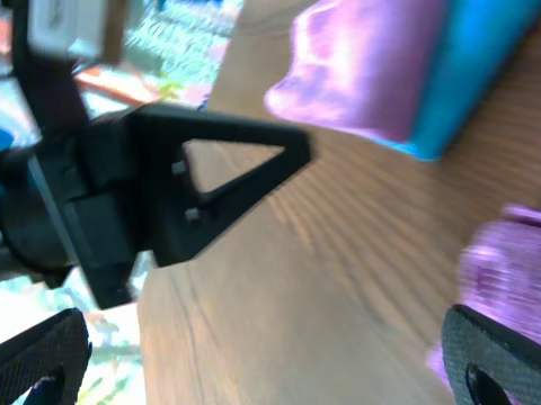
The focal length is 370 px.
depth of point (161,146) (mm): 141
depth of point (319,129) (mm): 370
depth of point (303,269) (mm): 337
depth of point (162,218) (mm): 147
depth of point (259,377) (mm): 354
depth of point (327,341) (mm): 287
